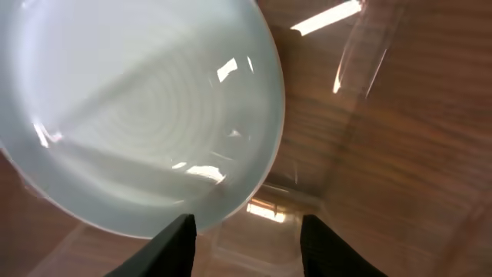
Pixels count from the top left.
distance camera to the plate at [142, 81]	6.0 inches
in-plane offset from the tool axis to the plate	2.5 inches to the left, 1.5 inches up
